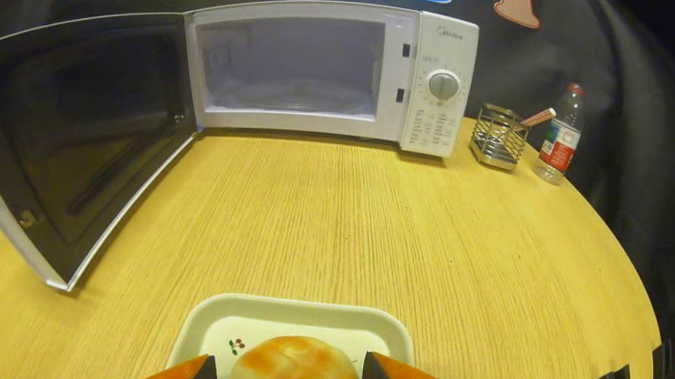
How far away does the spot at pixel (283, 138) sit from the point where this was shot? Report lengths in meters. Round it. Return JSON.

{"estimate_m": 0.42}

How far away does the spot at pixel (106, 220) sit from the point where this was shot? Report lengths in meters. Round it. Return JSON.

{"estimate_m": 0.22}

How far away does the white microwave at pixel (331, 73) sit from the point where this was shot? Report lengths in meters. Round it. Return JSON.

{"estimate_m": 0.38}

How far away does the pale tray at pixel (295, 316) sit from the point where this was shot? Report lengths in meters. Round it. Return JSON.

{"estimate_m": 0.17}

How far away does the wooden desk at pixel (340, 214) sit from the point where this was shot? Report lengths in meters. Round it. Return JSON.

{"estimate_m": 0.28}

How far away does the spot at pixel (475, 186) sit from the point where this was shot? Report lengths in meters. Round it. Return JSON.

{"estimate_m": 0.37}

